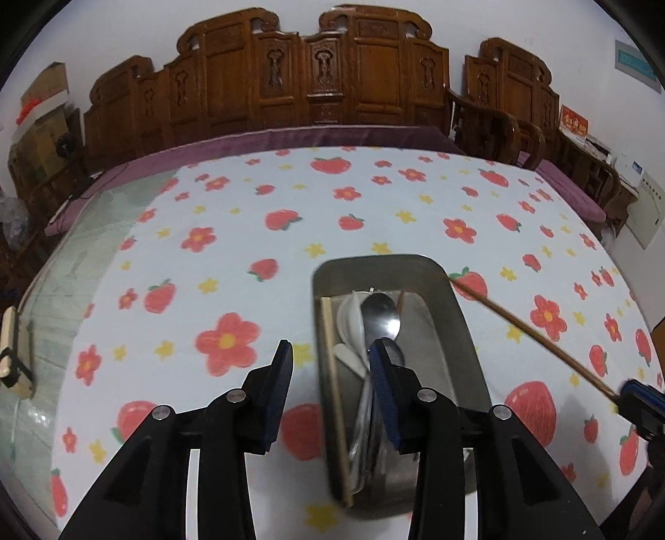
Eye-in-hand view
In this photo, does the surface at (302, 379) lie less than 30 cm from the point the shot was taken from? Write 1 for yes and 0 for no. 1
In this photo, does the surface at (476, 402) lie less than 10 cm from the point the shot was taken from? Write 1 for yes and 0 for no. 0
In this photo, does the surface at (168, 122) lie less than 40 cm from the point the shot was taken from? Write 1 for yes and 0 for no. 0
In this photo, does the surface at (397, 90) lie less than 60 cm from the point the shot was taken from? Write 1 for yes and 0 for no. 0
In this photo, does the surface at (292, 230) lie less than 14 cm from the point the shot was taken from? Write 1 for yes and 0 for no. 0
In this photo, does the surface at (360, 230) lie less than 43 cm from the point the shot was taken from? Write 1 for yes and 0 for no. 1
